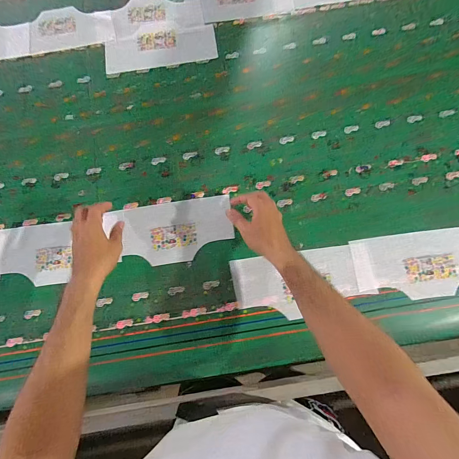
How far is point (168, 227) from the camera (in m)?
0.596
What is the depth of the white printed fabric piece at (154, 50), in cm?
70.8
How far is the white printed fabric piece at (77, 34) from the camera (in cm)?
72.4
